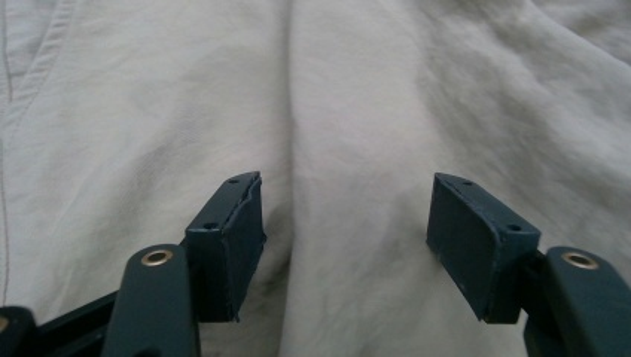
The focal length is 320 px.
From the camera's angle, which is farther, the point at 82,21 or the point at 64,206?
the point at 82,21

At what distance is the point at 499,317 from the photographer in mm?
73

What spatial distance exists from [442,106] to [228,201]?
0.122m

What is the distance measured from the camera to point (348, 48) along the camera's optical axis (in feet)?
0.574

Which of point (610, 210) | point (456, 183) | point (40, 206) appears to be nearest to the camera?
point (456, 183)

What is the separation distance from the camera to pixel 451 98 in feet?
0.527

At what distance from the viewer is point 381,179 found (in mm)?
131

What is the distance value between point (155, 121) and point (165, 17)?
77 mm

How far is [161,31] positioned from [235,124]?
81 millimetres

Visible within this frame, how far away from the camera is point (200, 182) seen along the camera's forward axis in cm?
14.0

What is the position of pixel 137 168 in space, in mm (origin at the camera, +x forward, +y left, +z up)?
(147, 82, 5)

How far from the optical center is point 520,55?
0.167 meters

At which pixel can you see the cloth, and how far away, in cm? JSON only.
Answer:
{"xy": [357, 112], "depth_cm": 15.6}

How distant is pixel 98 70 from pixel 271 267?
0.493 ft

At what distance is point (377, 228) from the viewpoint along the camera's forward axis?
119mm

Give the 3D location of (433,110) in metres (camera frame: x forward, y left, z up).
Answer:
(0.160, -0.059, 0.034)

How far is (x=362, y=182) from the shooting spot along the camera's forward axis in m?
0.129

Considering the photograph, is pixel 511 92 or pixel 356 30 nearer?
pixel 511 92
